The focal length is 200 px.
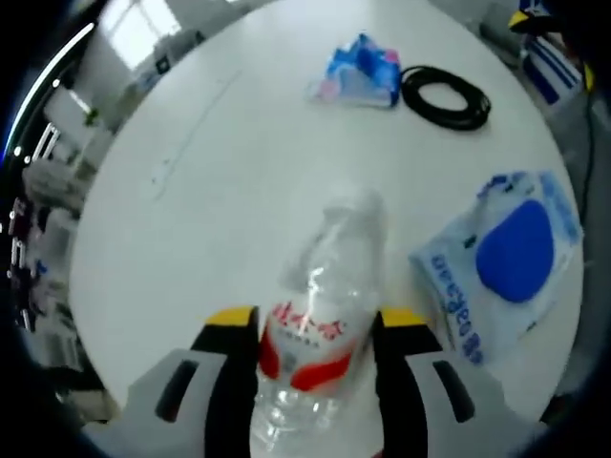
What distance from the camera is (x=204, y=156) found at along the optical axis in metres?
0.205

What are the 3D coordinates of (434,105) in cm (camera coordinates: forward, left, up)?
(16.4, -13.3, 13.0)

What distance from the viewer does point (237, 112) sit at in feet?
0.728

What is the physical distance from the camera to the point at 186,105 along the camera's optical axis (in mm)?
282

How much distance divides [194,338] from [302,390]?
0.391ft

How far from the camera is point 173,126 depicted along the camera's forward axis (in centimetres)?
26.4

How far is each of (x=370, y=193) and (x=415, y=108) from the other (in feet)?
0.374

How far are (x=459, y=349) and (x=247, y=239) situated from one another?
0.171m

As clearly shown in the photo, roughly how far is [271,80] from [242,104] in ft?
0.193

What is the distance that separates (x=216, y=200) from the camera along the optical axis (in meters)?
0.176

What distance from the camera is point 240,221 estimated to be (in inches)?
6.40

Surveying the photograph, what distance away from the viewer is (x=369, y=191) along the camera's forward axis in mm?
147

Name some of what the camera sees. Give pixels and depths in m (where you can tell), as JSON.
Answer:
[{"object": "clear plastic bottle", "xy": [313, 334]}, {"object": "white round table", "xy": [210, 191], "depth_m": 0.183}]

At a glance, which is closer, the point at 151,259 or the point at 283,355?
the point at 283,355

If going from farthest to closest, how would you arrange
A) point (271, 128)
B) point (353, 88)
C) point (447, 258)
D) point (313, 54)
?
point (313, 54)
point (271, 128)
point (353, 88)
point (447, 258)

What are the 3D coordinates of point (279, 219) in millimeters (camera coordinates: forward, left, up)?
(155, 26, 4)

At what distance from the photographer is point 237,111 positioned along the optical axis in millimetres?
223

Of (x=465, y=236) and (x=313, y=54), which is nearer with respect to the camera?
(x=465, y=236)
